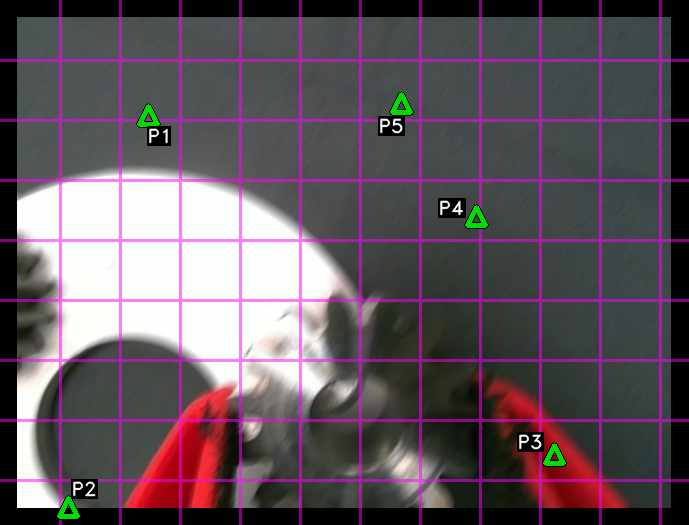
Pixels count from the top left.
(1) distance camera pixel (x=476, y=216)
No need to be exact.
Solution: about 15 centimeters
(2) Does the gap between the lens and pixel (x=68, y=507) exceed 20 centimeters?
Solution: no
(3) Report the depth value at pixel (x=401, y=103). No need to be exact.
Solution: about 15 centimeters
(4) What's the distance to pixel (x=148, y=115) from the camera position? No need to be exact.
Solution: about 14 centimeters
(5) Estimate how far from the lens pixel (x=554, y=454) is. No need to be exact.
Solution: about 8 centimeters
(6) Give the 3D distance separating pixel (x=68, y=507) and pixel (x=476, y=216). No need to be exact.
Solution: about 14 centimeters
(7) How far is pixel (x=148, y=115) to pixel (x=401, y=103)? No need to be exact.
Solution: about 7 centimeters
